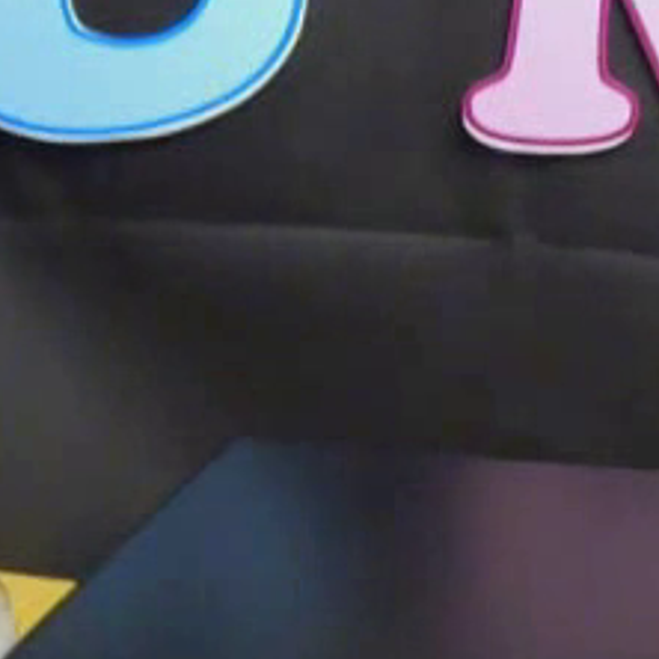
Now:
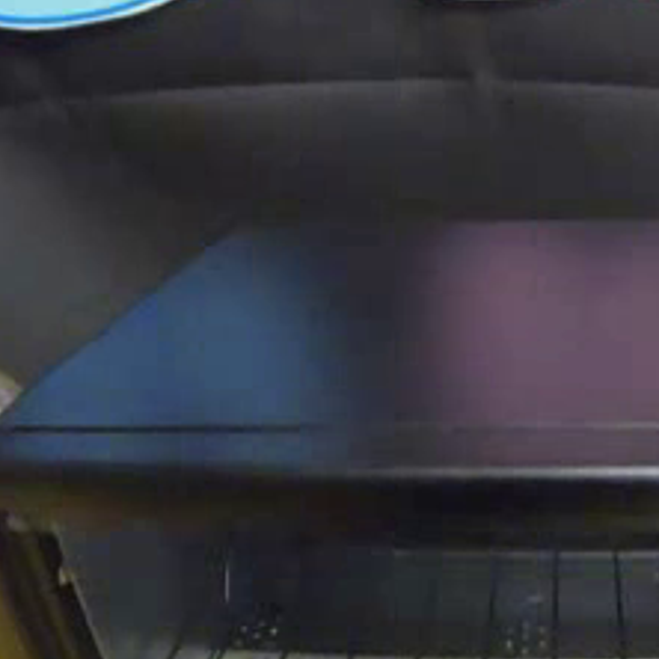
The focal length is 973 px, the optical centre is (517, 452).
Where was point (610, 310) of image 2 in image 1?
[629, 626]
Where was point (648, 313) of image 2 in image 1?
out of view
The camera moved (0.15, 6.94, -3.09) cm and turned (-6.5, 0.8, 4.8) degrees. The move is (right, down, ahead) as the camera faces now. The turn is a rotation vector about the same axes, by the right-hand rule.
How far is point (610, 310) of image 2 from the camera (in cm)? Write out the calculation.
Match in image 1: (629, 626)
Lens distortion: too large to triangulate
Depth by eye ≈ 28.5 cm
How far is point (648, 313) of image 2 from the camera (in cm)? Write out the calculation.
Match in image 1: out of view, so can't triangulate
Depth by eye ≈ 28.4 cm
